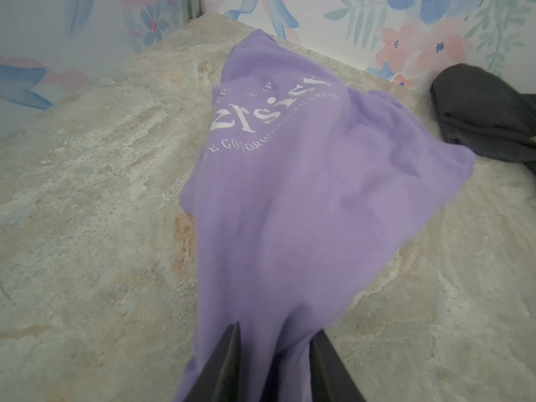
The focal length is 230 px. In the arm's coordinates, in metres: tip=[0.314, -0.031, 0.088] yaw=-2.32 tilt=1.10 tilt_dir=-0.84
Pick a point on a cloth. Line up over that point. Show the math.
Cloth: at (490, 119)
Spot straight below the gripper: (272, 336)
Offset right in the picture ≈ 0.333 m
Offset up in the picture ≈ 0.272 m
Picture right, in the arm's axes = (cos(yaw), sin(yaw)) = (cos(-2.32), sin(-2.32)) = (-0.681, -0.732)
Picture up, in the arm's axes = (-sin(yaw), cos(yaw)) = (0.732, -0.681)
Move = offset right · picture right + offset up · picture up = 0.333 · (-0.681, -0.732) + 0.272 · (0.732, -0.681) = (-0.028, -0.429) m
Target = tip + move = (0.314, -0.031) + (-0.028, -0.429) = (0.286, -0.460) m
Distance to move = √((-0.028)² + (-0.429)²) = 0.430 m
Lined up to begin with (within 0.02 m)? 0.430 ≥ 0.02, so no
